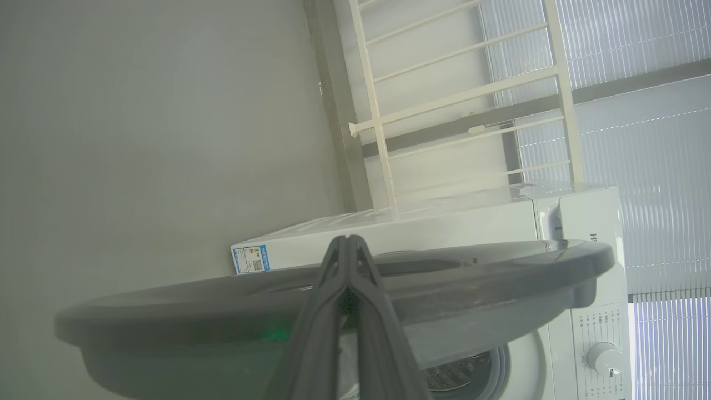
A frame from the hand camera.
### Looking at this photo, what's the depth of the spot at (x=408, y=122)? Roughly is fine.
1.25 meters.

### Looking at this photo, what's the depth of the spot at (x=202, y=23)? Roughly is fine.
0.81 meters.

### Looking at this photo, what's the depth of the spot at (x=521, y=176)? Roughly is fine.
1.12 meters.

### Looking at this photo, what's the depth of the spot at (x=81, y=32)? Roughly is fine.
0.50 meters.

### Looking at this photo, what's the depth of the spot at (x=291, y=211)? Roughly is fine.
1.07 meters.

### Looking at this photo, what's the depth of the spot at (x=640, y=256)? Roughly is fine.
1.05 meters.

